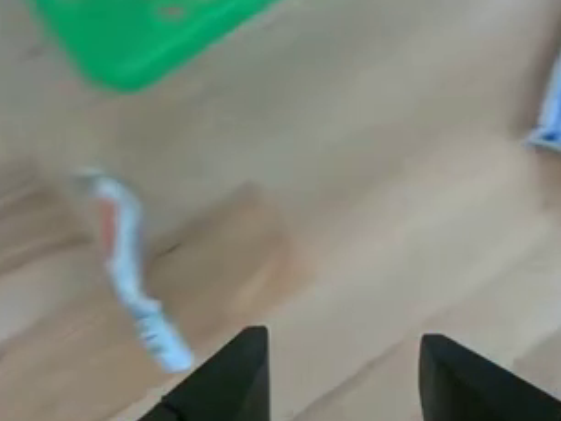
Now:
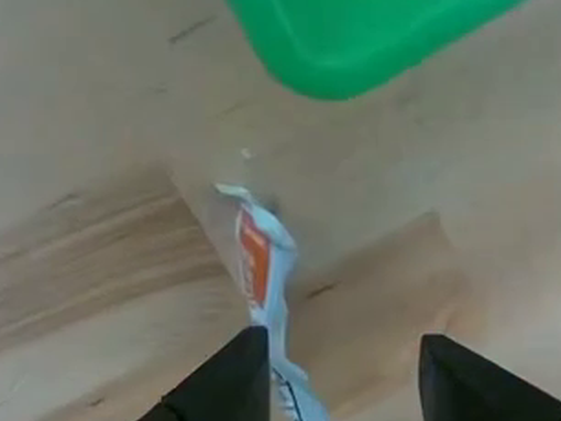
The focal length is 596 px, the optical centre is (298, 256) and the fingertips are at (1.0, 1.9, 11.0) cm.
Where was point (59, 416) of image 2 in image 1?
out of view
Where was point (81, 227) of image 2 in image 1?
out of view
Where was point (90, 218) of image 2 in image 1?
out of view
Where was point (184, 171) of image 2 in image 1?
[46, 158]
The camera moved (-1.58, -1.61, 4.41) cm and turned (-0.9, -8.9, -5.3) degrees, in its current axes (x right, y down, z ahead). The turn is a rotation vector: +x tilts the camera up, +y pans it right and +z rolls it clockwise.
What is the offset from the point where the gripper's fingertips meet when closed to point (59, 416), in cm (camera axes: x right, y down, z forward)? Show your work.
In image 1: out of view, so can't triangulate
Estimated depth: about 15.3 cm
Right of the camera = (x - centre x) * depth / focal length = (59 - 298) * 15.3 / 596 = -6.1 cm
Down from the camera = (y - centre y) * depth / focal length = (416 - 256) * 15.3 / 596 = 4.1 cm
Offset = (right, down, depth) - fingertips = (-6.1, 4.1, 15.3) - (1.0, 1.9, 11.0) = (-7.1, 2.2, 4.3) cm
Would closing now pinch that exact spot? no
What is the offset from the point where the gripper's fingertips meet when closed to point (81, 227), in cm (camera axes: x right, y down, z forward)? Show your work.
In image 1: out of view, so can't triangulate
Estimated depth: about 13.1 cm
Right of the camera = (x - centre x) * depth / focal length = (81 - 298) * 13.1 / 596 = -4.8 cm
Down from the camera = (y - centre y) * depth / focal length = (227 - 256) * 13.1 / 596 = -0.6 cm
Offset = (right, down, depth) - fingertips = (-4.8, -0.6, 13.1) - (1.0, 1.9, 11.0) = (-5.8, -2.5, 2.1) cm
Would closing now pinch that exact spot? no
